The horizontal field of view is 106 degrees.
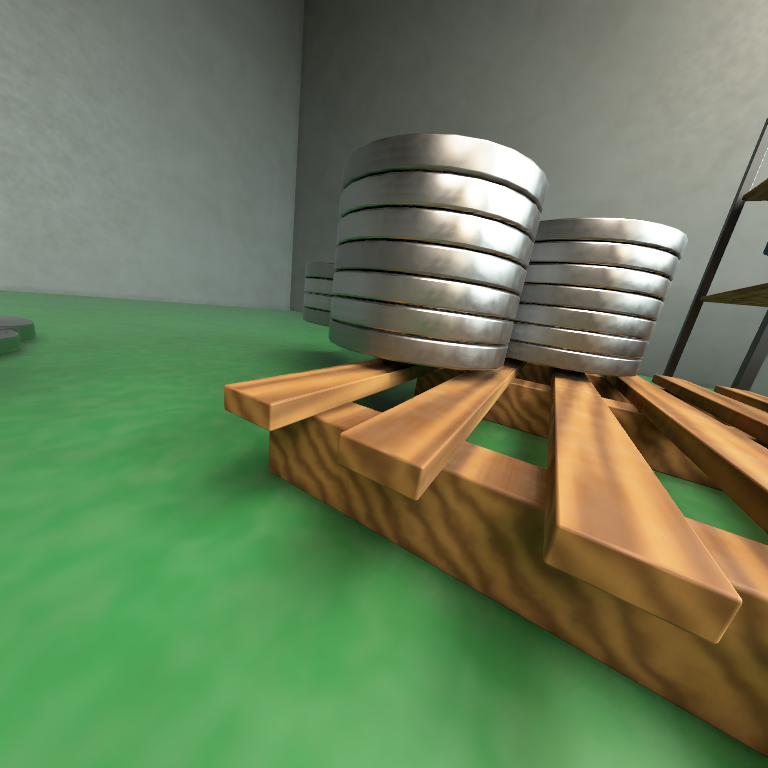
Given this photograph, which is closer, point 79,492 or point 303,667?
point 303,667

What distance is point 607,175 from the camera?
7.989 feet

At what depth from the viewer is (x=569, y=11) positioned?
238.8 cm

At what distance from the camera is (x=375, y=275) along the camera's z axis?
52.2cm

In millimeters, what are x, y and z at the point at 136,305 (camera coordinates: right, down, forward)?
(-2079, -659, 2414)

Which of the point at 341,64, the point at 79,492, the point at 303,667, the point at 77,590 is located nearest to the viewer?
the point at 303,667

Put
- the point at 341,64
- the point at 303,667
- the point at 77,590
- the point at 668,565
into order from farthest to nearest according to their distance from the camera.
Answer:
the point at 341,64 → the point at 77,590 → the point at 303,667 → the point at 668,565

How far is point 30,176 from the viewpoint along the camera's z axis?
216.2 cm

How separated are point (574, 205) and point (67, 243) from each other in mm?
4376

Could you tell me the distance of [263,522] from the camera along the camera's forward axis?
0.371m

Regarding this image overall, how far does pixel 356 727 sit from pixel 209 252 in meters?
4.134

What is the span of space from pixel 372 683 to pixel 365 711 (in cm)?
1.7

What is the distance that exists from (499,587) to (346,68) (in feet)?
16.726

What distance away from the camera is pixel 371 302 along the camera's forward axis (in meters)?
0.537

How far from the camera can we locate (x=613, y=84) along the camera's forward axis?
7.638ft

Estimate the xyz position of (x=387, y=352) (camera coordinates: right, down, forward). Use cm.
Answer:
(0.7, -5.9, 54.0)

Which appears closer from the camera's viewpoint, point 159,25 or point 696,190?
point 696,190

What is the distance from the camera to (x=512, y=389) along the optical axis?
80.5cm

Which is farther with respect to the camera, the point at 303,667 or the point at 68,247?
the point at 68,247

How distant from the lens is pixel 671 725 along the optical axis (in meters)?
0.229

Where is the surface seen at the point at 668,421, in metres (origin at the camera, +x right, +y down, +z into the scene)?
(0.520, 0.069, 0.526)

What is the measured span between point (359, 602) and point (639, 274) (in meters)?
0.891

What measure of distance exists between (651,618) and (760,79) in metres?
3.708
